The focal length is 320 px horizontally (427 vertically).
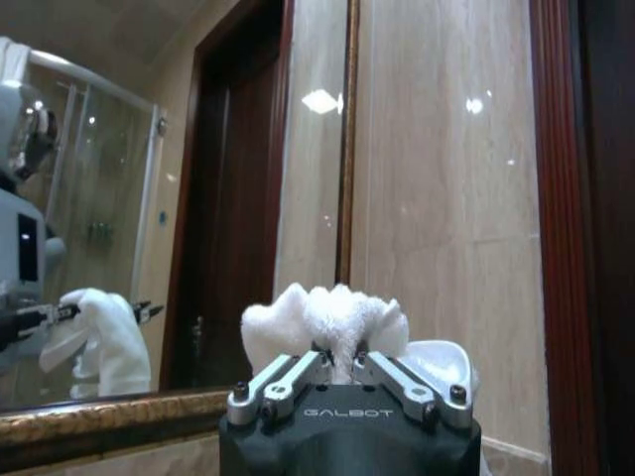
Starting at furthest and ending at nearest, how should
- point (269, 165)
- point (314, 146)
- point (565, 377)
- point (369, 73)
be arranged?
1. point (269, 165)
2. point (314, 146)
3. point (369, 73)
4. point (565, 377)

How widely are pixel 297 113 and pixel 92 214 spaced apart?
684mm

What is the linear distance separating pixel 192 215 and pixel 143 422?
1.235 metres

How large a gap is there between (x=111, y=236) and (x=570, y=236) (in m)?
0.893

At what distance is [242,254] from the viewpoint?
1408 mm

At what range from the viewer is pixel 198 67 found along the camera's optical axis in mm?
1739

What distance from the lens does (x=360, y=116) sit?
90.0 cm

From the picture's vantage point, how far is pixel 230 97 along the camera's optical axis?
1668 millimetres

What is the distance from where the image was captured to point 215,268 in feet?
5.030

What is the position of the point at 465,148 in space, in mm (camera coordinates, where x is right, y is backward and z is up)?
(326, -725, 157)

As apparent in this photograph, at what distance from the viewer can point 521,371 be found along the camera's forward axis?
0.586 metres

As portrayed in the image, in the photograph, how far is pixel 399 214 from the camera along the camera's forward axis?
81.5 centimetres

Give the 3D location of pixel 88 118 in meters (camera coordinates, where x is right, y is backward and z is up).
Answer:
(-0.511, -0.710, 0.203)

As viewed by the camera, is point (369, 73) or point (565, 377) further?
point (369, 73)

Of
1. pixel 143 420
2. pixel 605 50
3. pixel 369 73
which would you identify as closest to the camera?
pixel 143 420

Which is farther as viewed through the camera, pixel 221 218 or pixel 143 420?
pixel 221 218

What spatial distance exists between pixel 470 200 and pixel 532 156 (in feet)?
0.419

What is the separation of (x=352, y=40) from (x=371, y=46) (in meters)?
0.144

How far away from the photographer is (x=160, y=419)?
17.07 inches

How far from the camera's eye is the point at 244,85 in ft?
5.262

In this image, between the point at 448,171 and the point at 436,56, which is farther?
the point at 436,56

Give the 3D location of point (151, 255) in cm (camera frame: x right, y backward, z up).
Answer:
(-94.7, -180.5, -5.8)

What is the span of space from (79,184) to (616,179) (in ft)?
3.524
